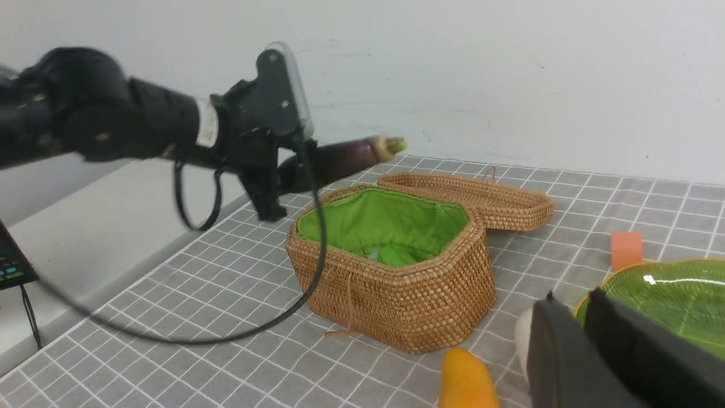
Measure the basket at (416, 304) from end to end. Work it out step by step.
Real span ≈ 20.6 cm
Opposite edges: (326, 258), (493, 280)
Span in the image = √((493 - 326)² + (280 - 258)²) = 168 px
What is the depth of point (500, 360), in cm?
58.4
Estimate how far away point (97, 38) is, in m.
1.392
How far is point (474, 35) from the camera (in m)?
0.840
